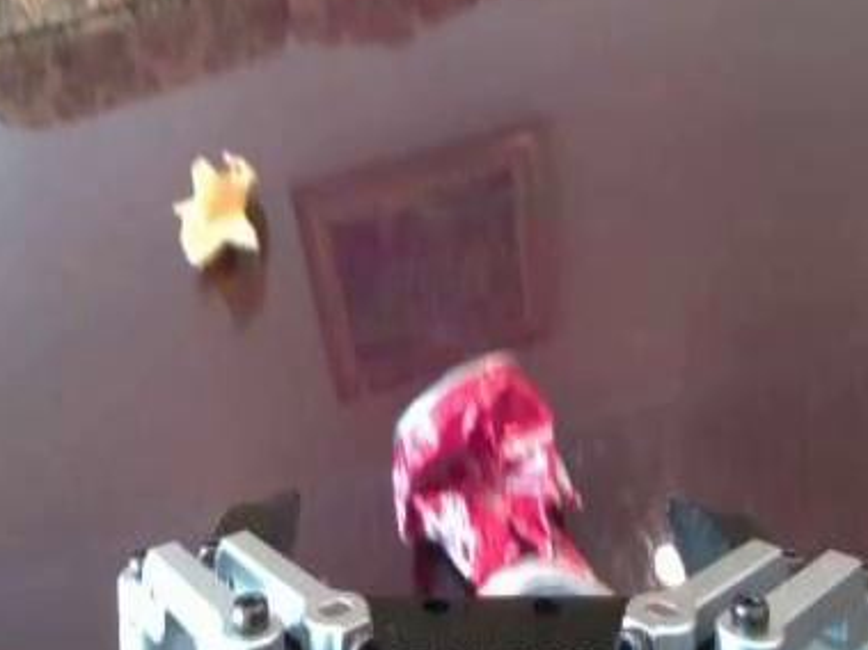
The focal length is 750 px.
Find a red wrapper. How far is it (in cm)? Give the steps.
Pixel: (482, 472)
Endpoints: (396, 518), (567, 467)
Size in the image = √((567 − 396)² + (518 − 467)²) = 178 px
Real size ≈ 6.6 cm
Depth = focal length × real size / size in the image = 750 × 6.6 / 178 = 27.8 cm
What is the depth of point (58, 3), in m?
1.090
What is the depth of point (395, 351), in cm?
37.3
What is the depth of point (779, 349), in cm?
33.4
